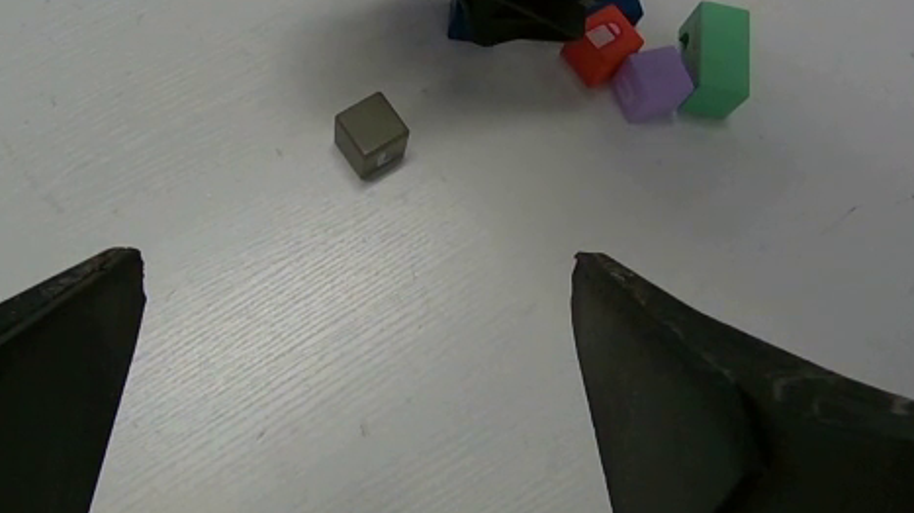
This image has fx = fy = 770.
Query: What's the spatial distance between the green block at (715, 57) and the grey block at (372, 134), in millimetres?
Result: ~201 millimetres
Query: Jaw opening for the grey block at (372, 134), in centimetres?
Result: ~3.7 centimetres
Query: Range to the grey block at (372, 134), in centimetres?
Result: ~39.5 centimetres
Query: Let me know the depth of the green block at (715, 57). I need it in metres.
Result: ~0.431 metres
